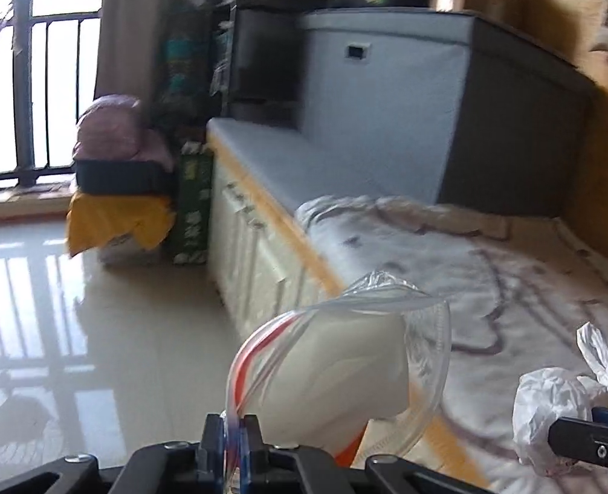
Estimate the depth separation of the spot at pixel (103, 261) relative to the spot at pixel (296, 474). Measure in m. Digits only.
1.36
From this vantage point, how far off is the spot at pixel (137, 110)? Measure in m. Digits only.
1.39
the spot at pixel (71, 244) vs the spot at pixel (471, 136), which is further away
spot at pixel (71, 244)
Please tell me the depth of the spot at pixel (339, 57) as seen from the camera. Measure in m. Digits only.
1.02
